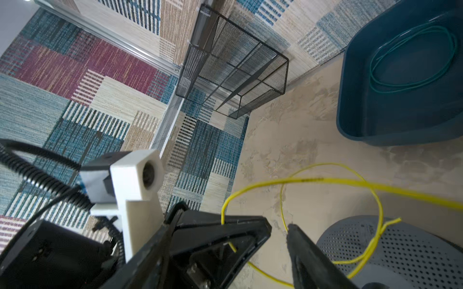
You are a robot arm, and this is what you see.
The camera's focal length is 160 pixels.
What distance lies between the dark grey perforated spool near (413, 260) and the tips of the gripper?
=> 234 millimeters
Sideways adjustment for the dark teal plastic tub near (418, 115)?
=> right: 314 millimeters
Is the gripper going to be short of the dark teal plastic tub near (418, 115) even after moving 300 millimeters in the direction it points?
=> nope
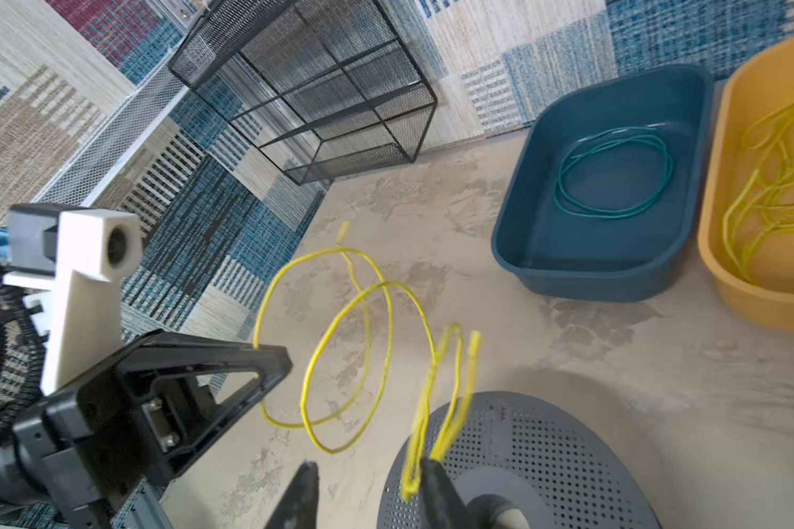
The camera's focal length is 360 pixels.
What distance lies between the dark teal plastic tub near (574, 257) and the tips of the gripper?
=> 382 millimeters
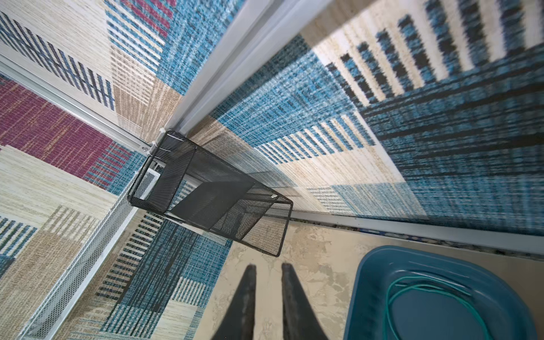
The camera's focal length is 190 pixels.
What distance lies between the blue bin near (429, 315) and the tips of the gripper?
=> 311 millimeters
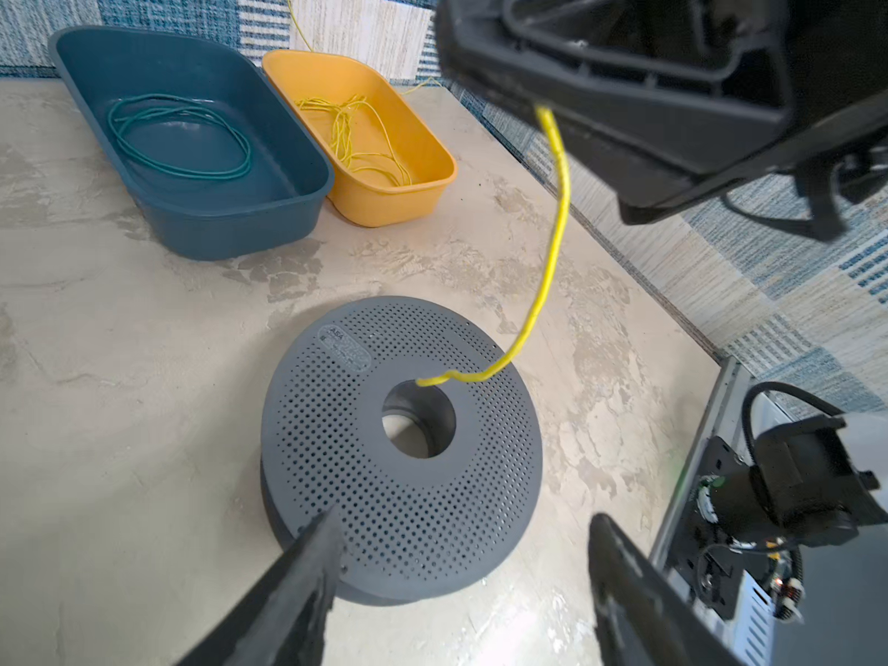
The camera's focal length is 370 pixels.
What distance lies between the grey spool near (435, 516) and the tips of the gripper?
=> 151 millimeters
